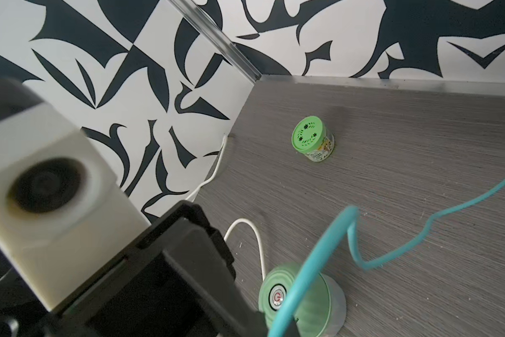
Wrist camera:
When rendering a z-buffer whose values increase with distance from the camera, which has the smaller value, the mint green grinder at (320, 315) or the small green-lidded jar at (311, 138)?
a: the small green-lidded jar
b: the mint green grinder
b
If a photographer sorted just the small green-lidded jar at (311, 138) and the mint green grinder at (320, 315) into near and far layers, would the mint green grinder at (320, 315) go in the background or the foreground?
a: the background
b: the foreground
b
